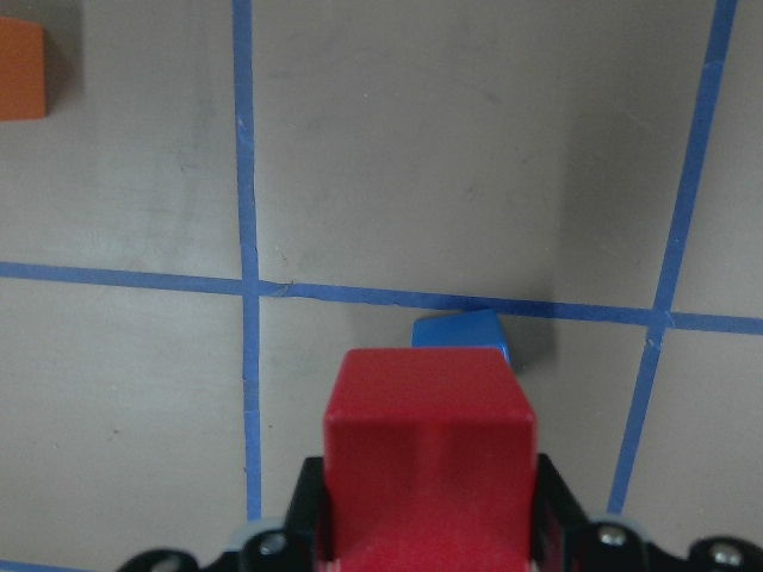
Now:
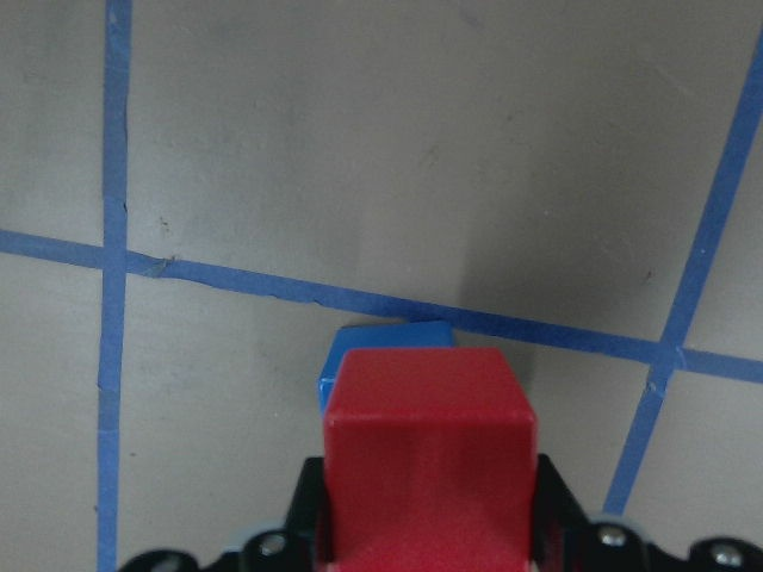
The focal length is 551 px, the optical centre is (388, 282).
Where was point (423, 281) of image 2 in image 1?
[473, 282]
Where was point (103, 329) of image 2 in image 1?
[245, 338]
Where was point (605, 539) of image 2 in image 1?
on the gripper
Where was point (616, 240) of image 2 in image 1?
[611, 238]
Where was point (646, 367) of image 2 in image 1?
[645, 328]
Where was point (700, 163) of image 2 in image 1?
[667, 178]
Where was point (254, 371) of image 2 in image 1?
hidden
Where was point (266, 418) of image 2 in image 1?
hidden
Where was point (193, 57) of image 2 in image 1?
[298, 143]
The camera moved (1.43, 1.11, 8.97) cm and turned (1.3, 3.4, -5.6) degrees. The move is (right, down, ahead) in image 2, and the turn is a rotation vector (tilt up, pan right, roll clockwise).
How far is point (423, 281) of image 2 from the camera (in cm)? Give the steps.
Match in image 1: (473, 282)
Lens distortion: small
With the camera's turn undone = (473, 282) rotated by (-1.3, -3.4, 5.6) degrees = (439, 301)
Parallax in y = 301 - 281 = 20 px
Pixels from centre = 301 - 282 = 19 px
Depth = (focal length * move down - pixels from centre * move ahead) / parallax = (551 * 1.11 - 19 * 8.97) / 20 = (611.61 - 170.43) / 20 = 441.18 / 20 = 22.1 cm
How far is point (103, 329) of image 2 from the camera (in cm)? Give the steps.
Match in image 1: (245, 338)
Lens distortion: small
With the camera's turn undone = (245, 338) rotated by (-1.3, -3.4, 5.6) degrees = (204, 336)
Parallax in x = 204 - 103 = 101 px
Pixels from centre = 204 - 388 = -184 px
Depth = (focal length * move right - pixels from centre * move ahead) / parallax = (551 * 1.43 - (-184) * 8.97) / 101 = (787.93 - (-1650.48)) / 101 = 2438.41 / 101 = 24.1 cm
